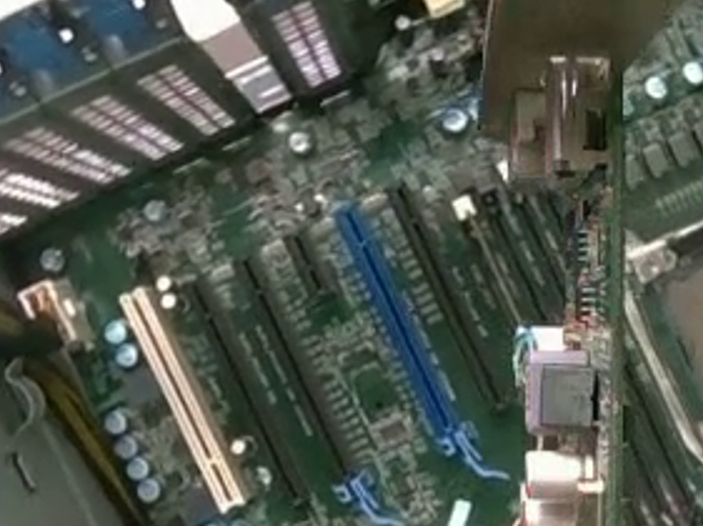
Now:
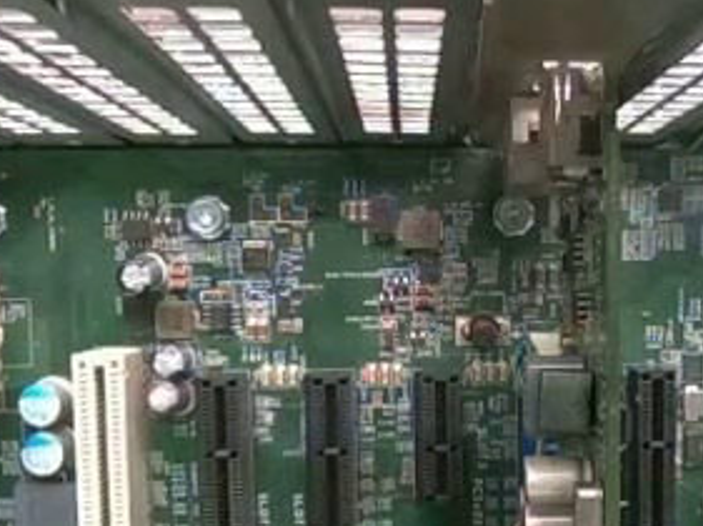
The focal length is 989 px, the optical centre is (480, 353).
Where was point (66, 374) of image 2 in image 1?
[120, 313]
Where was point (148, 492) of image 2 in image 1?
[185, 354]
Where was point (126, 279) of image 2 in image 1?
[128, 256]
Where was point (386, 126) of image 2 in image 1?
[212, 127]
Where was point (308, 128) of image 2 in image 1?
[179, 144]
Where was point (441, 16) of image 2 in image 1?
[177, 67]
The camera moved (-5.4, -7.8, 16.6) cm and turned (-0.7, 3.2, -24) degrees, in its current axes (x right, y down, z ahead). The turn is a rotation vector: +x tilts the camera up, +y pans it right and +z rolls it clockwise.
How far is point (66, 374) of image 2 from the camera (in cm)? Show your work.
In image 1: (120, 313)
Lens distortion: small
Corrected for the turn = (120, 313) rotated by (0.7, -3.2, 24) degrees = (109, 142)
Parallax in y = 142 − 374 = -232 px
Pixels from centre = 142 − 353 = -211 px
Depth = (focal length × move down − pixels from centre × move ahead) ÷ parallax = (989 × (-7.8) − (-211) × 16.6) ÷ (-232) = (-7714.2 − (-3502.6)) ÷ (-232) = -4211.6 ÷ (-232) = 18.2 cm
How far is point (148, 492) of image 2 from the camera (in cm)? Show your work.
In image 1: (185, 354)
Lens distortion: small
Corrected for the turn = (185, 354) rotated by (0.7, -3.2, 24) degrees = (153, 208)
Parallax in y = 208 − 492 = -284 px
Pixels from centre = 208 − 353 = -145 px
Depth = (focal length × move down − pixels from centre × move ahead) ÷ parallax = (989 × (-7.8) − (-145) × 16.6) ÷ (-284) = (-7714.2 − (-2407)) ÷ (-284) = -5307.2 ÷ (-284) = 18.7 cm
